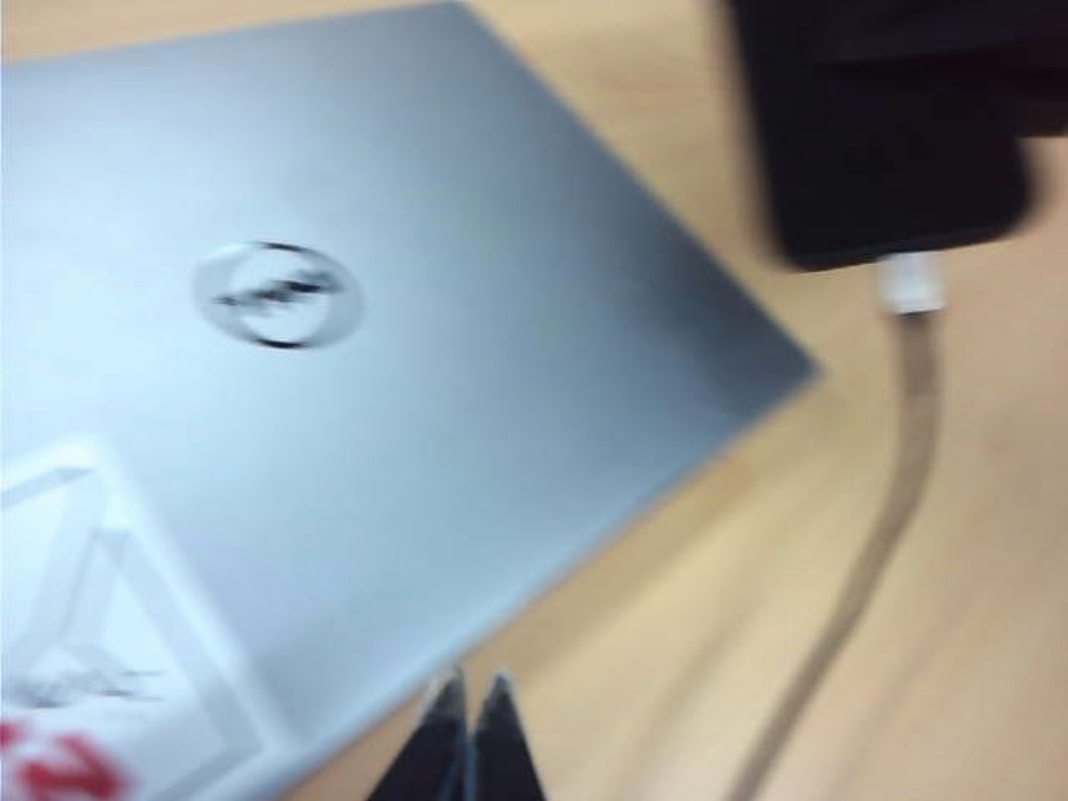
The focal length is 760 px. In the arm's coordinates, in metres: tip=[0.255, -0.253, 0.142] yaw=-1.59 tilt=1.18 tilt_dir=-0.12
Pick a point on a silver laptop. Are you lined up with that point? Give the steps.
Silver laptop: at (387, 342)
Going straight down, the gripper lands: below the picture
Offset right in the picture ≈ -0.021 m
Offset up in the picture ≈ 0.128 m
Picture right, in the arm's axes = (cos(yaw), sin(yaw)) = (cos(-1.59), sin(-1.59)) = (-0.019, -1.000)
Picture up, in the arm's axes = (-sin(yaw), cos(yaw)) = (1.000, -0.019)
Move = offset right × picture right + offset up × picture up = -0.021 × (-0.019, -1.000) + 0.128 × (1.000, -0.019) = (0.128, 0.019) m
Target = tip + move = (0.255, -0.253) + (0.128, 0.019) = (0.383, -0.234) m
Length of the move = √(0.128² + 0.019²) = 0.129 m
Lined up (within 0.02 m)? 0.129 ≥ 0.02, so no
